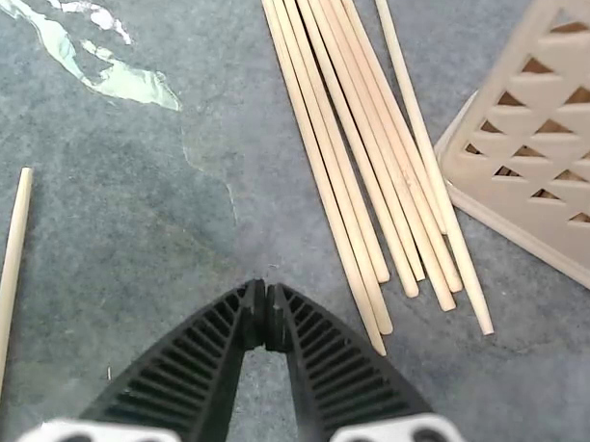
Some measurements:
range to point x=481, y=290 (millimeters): 187
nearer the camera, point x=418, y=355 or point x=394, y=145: point x=418, y=355
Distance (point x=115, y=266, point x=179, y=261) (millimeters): 27
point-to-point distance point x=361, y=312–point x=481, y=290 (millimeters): 54
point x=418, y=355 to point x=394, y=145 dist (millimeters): 96
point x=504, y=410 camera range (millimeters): 169
